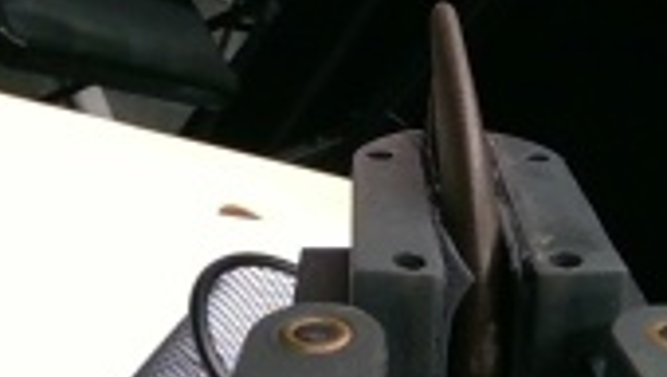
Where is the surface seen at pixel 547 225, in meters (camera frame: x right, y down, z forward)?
(0.023, 0.004, 0.092)

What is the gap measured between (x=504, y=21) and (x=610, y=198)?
15.10 inches

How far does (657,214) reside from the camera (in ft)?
4.340

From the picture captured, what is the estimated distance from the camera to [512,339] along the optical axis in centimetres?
8.9

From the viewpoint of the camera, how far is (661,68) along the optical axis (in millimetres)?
1355

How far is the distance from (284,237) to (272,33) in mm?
1036

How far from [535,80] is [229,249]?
3.723ft

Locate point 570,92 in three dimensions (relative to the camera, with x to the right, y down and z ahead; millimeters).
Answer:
(415, -167, 1463)

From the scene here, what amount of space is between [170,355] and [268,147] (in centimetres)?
144.4

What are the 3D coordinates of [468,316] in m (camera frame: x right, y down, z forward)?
(0.015, 0.014, 0.090)

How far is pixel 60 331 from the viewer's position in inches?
14.28

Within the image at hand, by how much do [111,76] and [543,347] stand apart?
42.93 inches

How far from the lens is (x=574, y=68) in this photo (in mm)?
1466

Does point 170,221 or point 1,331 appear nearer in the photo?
point 1,331

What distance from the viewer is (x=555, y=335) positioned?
0.083 m

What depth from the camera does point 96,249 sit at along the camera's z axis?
1.365 feet

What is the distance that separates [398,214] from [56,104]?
1.607 metres

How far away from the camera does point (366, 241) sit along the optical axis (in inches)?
3.49

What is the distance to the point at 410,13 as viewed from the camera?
154.9 centimetres
